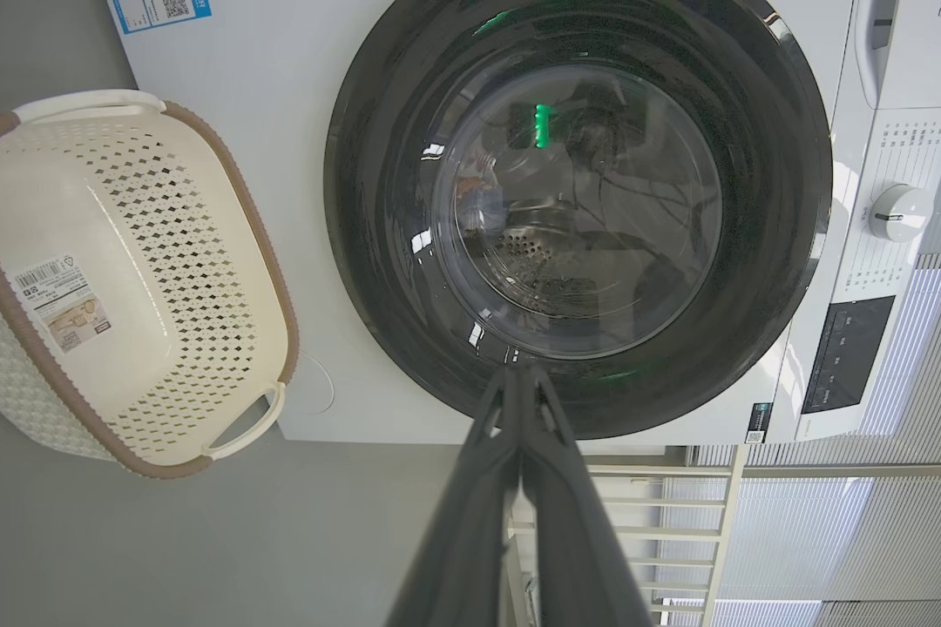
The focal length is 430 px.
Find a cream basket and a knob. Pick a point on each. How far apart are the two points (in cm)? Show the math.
Cream basket: at (135, 320), depth: about 43.1 cm
Knob: at (902, 212), depth: about 36.7 cm
Offset across the image: about 75.2 cm
Depth offset = 43.1 - 36.7 = 6.4 cm
Straight-line distance = sqrt(offset across the image^2 + depth offset^2) = sqrt(75.2^2 + 6.4^2) = 75.5 cm
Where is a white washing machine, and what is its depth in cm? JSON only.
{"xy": [565, 181], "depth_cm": 44.0}
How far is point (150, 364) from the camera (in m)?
0.44
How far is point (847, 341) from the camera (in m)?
0.43
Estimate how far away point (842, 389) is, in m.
0.46
